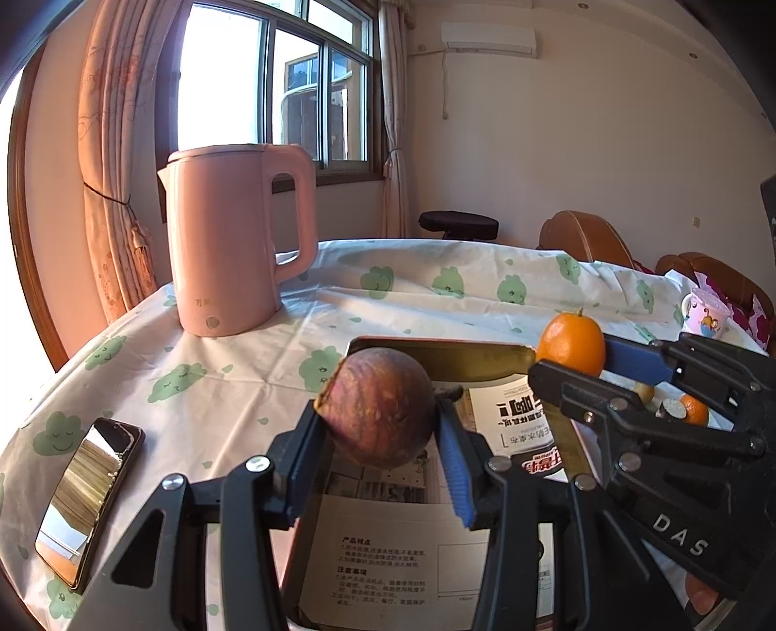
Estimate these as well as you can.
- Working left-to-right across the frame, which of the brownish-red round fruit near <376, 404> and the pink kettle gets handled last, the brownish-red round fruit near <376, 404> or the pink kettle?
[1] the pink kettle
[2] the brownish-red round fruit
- 2
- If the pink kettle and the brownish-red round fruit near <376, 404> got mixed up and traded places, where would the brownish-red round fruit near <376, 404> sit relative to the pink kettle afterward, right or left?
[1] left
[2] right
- 1
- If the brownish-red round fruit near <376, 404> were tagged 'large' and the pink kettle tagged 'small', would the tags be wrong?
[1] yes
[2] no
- 1
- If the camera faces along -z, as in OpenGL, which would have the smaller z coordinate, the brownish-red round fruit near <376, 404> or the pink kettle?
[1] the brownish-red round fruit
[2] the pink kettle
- 2
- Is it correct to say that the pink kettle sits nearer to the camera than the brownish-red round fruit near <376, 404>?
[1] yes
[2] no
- 2
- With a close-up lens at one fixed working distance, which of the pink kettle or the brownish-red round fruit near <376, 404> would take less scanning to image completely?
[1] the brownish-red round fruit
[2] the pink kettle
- 1
